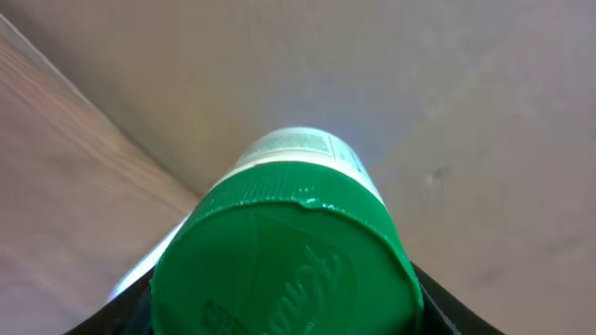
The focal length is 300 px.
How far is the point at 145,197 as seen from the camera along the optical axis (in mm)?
348

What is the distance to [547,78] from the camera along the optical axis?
17.4 centimetres

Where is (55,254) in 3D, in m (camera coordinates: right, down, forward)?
(-0.223, 0.082, 0.277)

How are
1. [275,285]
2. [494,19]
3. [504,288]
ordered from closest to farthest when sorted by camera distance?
[275,285] → [494,19] → [504,288]

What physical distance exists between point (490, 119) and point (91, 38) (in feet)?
1.330

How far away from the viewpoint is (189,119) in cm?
33.6

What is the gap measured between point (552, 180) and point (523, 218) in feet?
0.118

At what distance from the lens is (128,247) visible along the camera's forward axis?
1.009ft

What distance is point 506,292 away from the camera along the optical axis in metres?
0.262

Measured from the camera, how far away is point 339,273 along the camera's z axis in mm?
65

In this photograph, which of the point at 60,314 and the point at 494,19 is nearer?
the point at 494,19

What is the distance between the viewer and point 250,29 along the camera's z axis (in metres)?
0.244

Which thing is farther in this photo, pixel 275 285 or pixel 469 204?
pixel 469 204

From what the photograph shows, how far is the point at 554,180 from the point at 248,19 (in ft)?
0.817

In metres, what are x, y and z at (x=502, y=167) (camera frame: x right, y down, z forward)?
(0.144, 0.001, 0.209)

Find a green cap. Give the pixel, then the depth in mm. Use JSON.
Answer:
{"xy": [283, 251], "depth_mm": 64}

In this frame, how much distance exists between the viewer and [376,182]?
0.264m

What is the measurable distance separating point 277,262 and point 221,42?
24.5 cm
